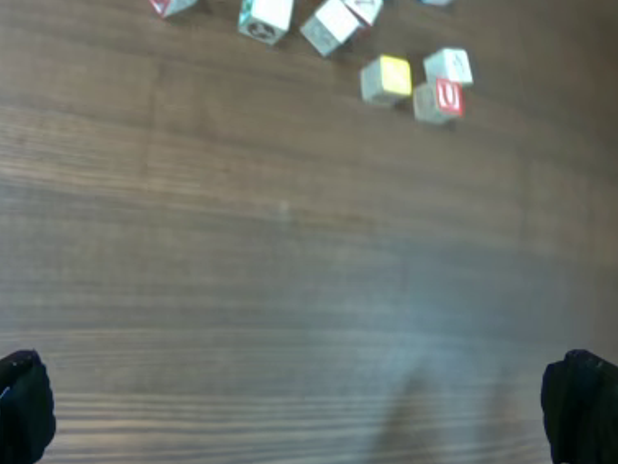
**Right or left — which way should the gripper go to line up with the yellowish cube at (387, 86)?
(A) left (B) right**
(B) right

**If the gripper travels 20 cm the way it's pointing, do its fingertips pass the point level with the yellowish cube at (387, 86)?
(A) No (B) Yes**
(A) No

